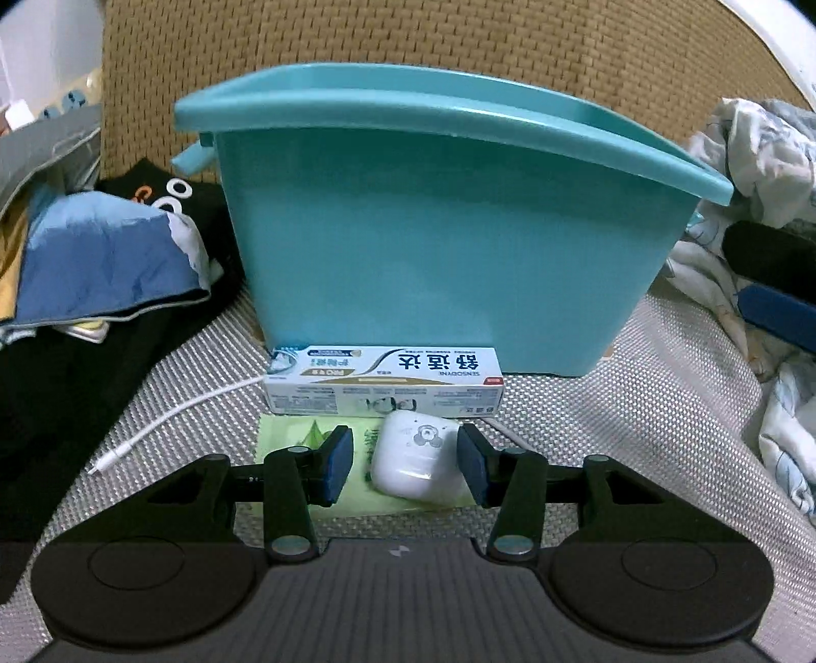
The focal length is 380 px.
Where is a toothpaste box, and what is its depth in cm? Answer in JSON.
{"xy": [347, 381], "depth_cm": 18.4}
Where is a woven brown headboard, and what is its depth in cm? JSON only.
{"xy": [656, 60], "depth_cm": 27.7}
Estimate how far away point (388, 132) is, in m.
0.118
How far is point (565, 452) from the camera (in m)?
0.190
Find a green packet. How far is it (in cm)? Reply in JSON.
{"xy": [281, 431], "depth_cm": 18.6}
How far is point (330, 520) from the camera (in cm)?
15.4
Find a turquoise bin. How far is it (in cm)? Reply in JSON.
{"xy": [403, 205], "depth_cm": 14.3}
